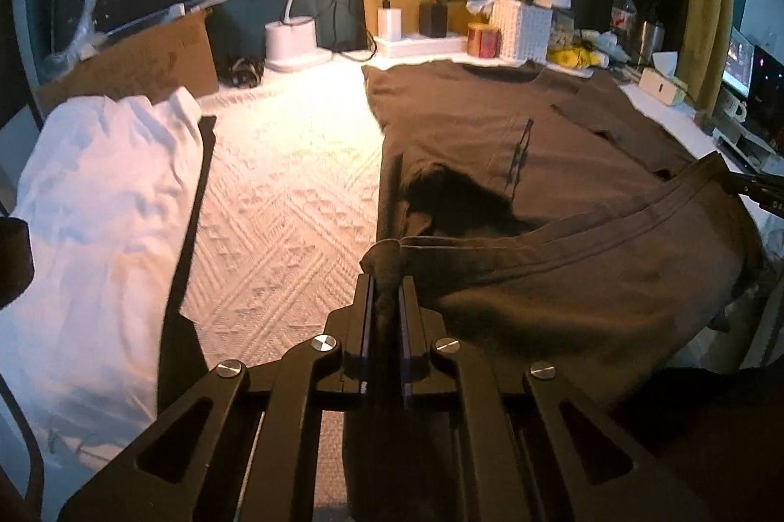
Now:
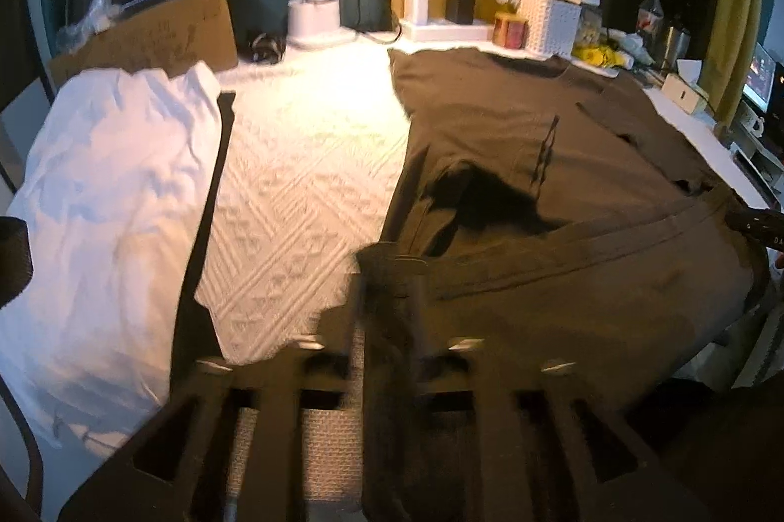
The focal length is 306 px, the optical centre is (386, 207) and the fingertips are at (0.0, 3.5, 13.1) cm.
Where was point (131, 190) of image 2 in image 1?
[118, 211]
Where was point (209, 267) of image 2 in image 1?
[193, 283]
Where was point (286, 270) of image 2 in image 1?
[266, 282]
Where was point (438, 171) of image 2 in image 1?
[412, 175]
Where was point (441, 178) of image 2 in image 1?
[414, 182]
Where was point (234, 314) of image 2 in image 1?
[217, 326]
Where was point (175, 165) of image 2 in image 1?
[159, 187]
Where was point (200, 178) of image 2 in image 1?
[183, 198]
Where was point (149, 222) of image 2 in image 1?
[135, 241]
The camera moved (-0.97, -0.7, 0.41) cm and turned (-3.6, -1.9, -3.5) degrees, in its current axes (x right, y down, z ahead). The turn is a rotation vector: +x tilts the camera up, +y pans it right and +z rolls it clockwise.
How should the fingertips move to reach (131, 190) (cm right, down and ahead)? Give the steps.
Match in image 1: (118, 211)
Lens distortion: too large to triangulate
Depth ≈ 17.1 cm
Right of the camera ≈ -19.2 cm
Down from the camera ≈ -1.3 cm
From the fingertips = (right, down, depth) - fingertips = (-19.2, -1.3, 17.1) - (0.0, 3.5, 13.1) = (-19.2, -4.8, 4.0) cm
Between the fingers? no
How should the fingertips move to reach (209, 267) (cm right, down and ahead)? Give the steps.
Match in image 1: (193, 283)
Lens distortion: too large to triangulate
Depth ≈ 16.3 cm
Right of the camera ≈ -10.9 cm
Down from the camera ≈ 3.7 cm
From the fingertips = (right, down, depth) - fingertips = (-10.9, 3.7, 16.3) - (0.0, 3.5, 13.1) = (-10.9, 0.2, 3.2) cm
Between the fingers? no
